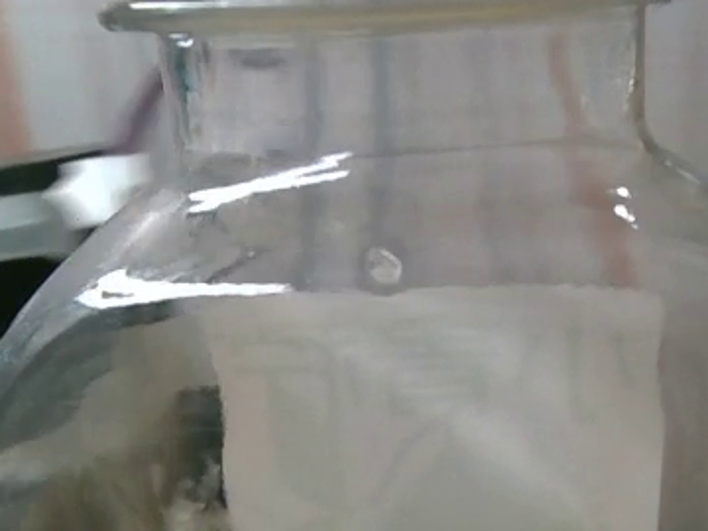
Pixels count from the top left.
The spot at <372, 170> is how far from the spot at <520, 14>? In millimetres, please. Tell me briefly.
The distance is about 17 millimeters.

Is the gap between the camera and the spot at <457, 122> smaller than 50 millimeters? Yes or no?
No

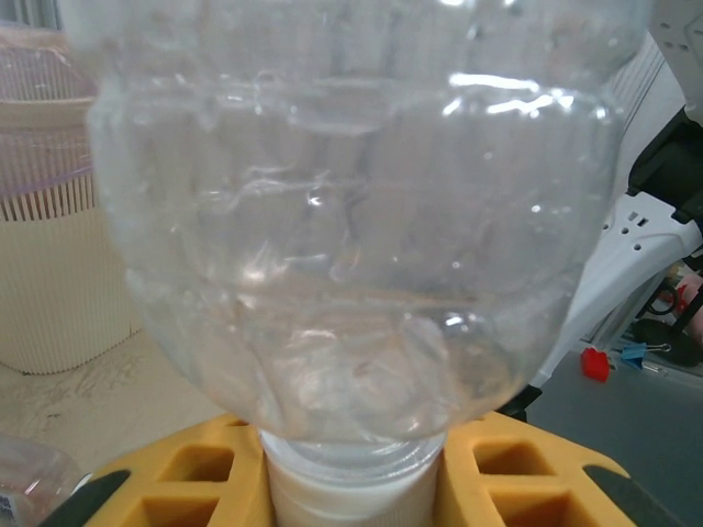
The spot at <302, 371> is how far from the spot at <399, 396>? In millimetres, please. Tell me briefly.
The distance is about 15 millimeters.

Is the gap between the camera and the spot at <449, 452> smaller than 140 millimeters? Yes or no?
Yes

